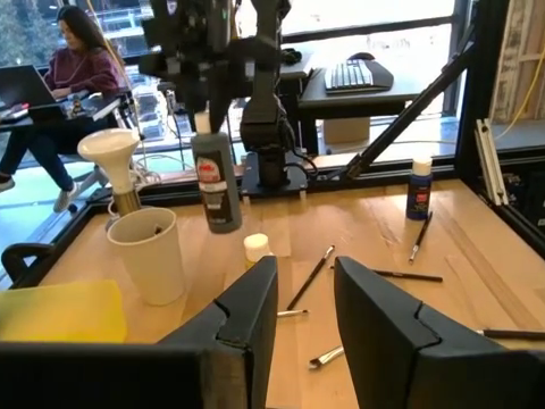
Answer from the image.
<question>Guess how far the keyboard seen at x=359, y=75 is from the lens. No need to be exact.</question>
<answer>About 117 cm from the camera.</answer>
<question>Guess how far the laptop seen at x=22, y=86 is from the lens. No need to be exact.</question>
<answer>About 209 cm from the camera.</answer>
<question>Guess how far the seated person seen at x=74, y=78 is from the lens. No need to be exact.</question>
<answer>About 234 cm from the camera.</answer>
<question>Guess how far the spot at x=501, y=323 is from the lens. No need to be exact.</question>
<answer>About 40 cm from the camera.</answer>
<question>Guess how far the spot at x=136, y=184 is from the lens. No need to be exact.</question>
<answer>About 77 cm from the camera.</answer>
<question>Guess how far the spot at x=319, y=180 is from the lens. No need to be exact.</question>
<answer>About 71 cm from the camera.</answer>
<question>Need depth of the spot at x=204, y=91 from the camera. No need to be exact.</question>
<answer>It's about 42 cm away.</answer>
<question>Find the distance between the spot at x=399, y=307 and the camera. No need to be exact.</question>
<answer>The camera is 7 cm from the spot at x=399, y=307.</answer>
